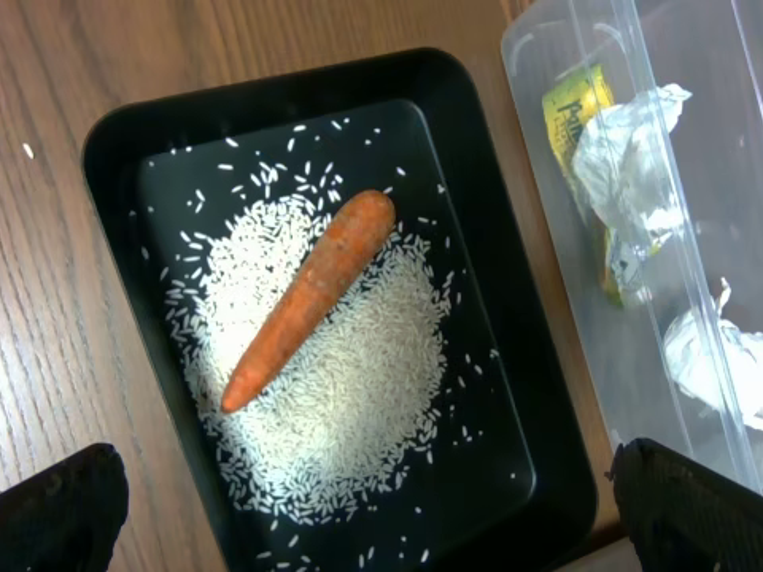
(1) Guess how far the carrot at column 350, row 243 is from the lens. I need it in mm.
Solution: 249 mm
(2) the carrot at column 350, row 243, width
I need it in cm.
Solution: 2.1 cm
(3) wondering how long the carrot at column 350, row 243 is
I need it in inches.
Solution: 5.0 in
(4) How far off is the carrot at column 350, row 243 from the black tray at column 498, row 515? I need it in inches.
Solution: 7.2 in
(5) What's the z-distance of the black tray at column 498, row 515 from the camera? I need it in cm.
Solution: 30.0 cm
